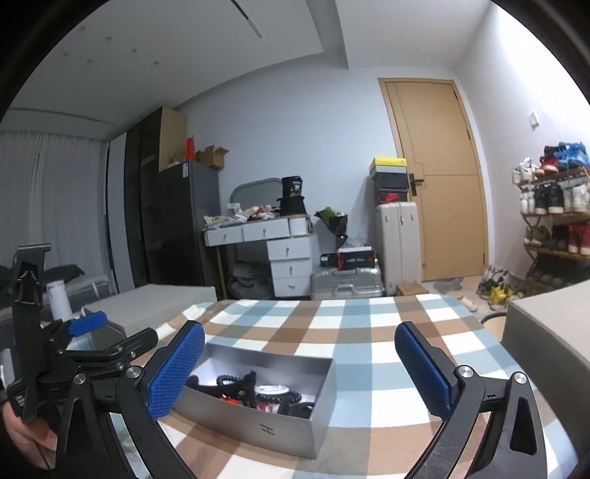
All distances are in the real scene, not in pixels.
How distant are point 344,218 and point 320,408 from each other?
5.917ft

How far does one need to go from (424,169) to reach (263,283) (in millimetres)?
1867

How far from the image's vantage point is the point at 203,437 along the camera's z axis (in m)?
0.173

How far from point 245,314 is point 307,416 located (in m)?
0.416

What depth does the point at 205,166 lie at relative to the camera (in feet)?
6.791

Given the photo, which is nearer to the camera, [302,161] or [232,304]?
[232,304]

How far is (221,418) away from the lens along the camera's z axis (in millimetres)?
173

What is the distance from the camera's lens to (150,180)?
2054 millimetres

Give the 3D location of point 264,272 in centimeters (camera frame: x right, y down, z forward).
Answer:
(-33.5, 15.2, 208.2)

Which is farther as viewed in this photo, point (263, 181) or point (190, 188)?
point (263, 181)

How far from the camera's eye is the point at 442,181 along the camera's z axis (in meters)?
1.796

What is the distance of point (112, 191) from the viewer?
224.8 cm

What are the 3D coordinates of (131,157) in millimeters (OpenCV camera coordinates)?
(-2187, -1271, 2116)

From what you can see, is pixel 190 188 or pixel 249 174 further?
pixel 249 174

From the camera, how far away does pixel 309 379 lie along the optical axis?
243mm

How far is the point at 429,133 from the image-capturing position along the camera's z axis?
5.726 ft

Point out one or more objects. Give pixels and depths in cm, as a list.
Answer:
- jewelry (274, 398): 21.5 cm

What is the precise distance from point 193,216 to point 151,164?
99.0cm
